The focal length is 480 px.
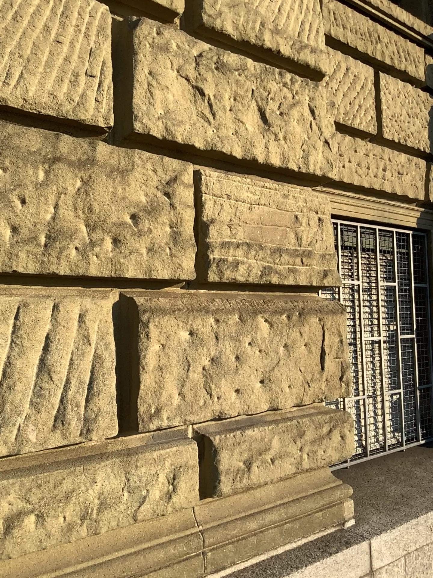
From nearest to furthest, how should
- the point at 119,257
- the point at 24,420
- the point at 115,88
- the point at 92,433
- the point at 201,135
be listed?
the point at 24,420
the point at 92,433
the point at 119,257
the point at 115,88
the point at 201,135

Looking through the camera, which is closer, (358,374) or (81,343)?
(81,343)

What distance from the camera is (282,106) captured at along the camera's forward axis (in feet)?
6.89

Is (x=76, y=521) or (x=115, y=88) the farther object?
(x=115, y=88)

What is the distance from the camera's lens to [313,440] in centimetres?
201

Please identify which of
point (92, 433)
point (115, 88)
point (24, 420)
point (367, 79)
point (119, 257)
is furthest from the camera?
point (367, 79)

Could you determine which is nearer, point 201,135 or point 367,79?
point 201,135

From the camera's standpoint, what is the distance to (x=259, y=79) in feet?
6.65

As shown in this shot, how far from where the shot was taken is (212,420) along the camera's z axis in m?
1.83

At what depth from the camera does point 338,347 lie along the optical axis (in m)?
2.17

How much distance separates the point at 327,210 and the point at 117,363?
1.29 metres

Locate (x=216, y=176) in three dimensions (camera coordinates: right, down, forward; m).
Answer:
(0.00, -0.42, 1.90)

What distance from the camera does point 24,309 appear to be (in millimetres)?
1397

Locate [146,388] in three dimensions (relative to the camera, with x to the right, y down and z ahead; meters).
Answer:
(-0.23, 0.35, 1.59)

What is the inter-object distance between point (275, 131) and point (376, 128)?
4.56 feet

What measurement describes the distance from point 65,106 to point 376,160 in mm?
2197

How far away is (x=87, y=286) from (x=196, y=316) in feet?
1.30

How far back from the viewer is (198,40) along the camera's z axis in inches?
74.3

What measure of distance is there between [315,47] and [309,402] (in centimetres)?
173

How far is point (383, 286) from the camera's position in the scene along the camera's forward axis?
130 inches

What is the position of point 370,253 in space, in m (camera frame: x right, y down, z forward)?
(1.03, -0.20, 3.19)

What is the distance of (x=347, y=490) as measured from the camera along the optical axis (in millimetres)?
2189

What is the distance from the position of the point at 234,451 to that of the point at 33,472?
0.71 m
